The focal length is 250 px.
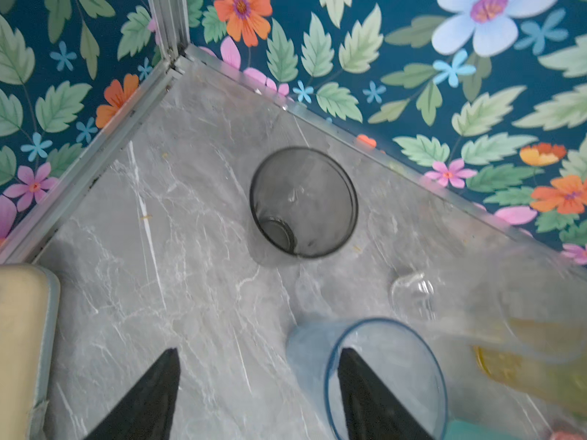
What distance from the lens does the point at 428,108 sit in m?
0.350

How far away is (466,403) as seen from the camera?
32.9 centimetres

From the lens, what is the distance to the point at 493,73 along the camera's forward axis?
298 millimetres

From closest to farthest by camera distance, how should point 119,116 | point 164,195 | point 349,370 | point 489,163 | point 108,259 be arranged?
point 349,370, point 108,259, point 164,195, point 119,116, point 489,163

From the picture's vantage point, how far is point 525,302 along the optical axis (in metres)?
0.395

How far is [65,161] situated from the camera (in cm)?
30.4

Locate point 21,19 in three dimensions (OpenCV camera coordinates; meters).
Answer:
(-0.254, -0.176, 0.200)

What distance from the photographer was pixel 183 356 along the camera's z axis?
0.250 m

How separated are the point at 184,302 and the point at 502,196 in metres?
0.479

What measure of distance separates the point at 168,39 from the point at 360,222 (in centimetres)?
40.3

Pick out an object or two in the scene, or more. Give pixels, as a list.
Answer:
- smoky grey glass [304, 202]

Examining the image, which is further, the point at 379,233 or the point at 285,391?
the point at 379,233

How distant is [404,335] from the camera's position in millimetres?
180

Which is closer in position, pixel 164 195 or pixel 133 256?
pixel 133 256

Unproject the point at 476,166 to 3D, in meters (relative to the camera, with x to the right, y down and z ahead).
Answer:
(0.259, -0.072, 0.395)

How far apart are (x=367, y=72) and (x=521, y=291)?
364 mm

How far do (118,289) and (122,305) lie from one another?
0.059ft

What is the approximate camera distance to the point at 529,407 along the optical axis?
1.151 ft
